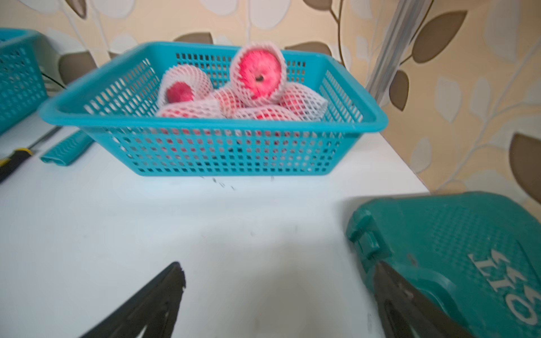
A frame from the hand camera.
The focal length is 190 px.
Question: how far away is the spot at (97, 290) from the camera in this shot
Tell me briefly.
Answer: The camera is 17.0 cm from the spot at (97, 290).

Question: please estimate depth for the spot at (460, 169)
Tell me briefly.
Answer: Looks like 28.4 cm.

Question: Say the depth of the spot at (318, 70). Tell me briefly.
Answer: The spot at (318, 70) sits about 38.1 cm away.

